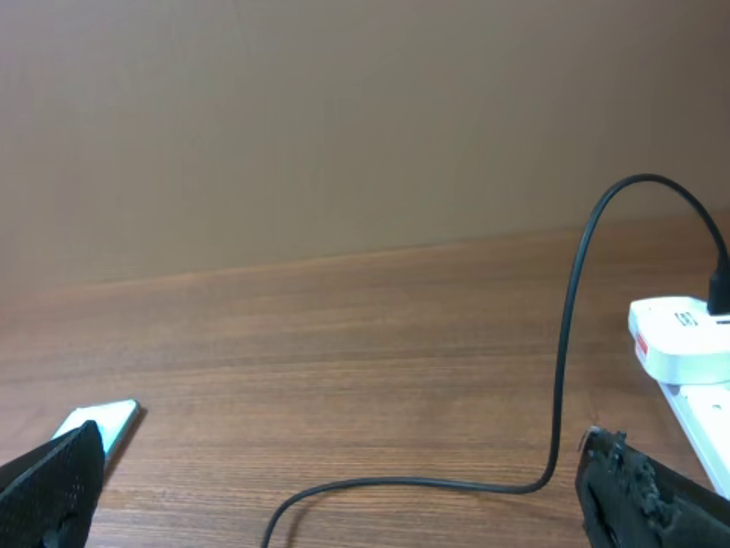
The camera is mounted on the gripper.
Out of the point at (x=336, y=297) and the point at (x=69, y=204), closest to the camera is the point at (x=336, y=297).
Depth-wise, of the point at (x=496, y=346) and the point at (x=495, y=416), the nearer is the point at (x=495, y=416).
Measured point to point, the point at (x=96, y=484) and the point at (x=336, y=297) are 0.452 m apart.
